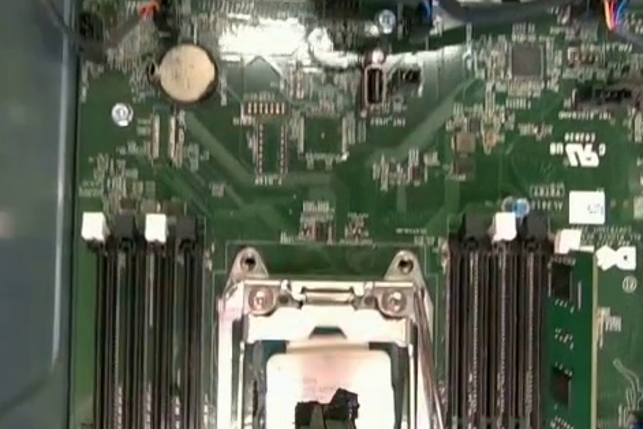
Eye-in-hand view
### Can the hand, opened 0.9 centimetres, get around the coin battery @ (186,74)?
No

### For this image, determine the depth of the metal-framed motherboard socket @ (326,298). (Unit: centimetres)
About 18.9 centimetres

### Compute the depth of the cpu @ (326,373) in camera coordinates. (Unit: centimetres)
About 18.5 centimetres

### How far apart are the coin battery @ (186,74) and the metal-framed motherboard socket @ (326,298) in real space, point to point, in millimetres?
About 93 millimetres

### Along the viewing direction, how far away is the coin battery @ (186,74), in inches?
About 7.5 inches

